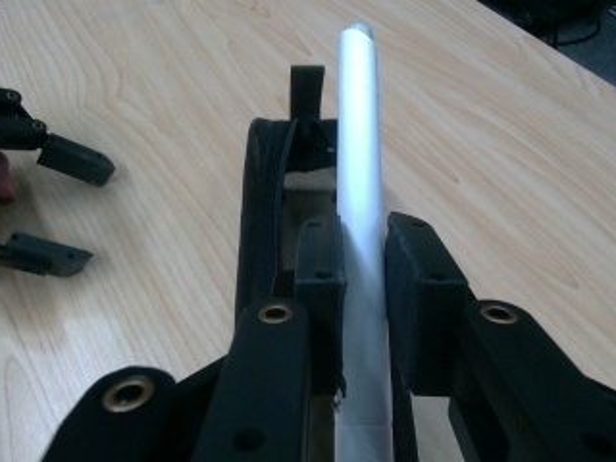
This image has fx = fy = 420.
Of point (x=228, y=251) and point (x=405, y=108), the camera is farther from point (x=405, y=108).
The distance between the lens and point (x=609, y=112) is 33.1 centimeters.
In the depth comparison of point (x=62, y=299) and point (x=258, y=355), the closer one is point (x=258, y=355).
In camera coordinates, point (x=470, y=247) has a depth of 25.9 centimeters.
Point (x=297, y=83) lies at a distance from point (x=258, y=355) of about 19.1 centimeters.
The estimated distance from point (x=62, y=299) to point (x=609, y=112) is 41.8 centimeters.
From the viewpoint of this photo, point (x=297, y=83) is 22.6 centimeters away.
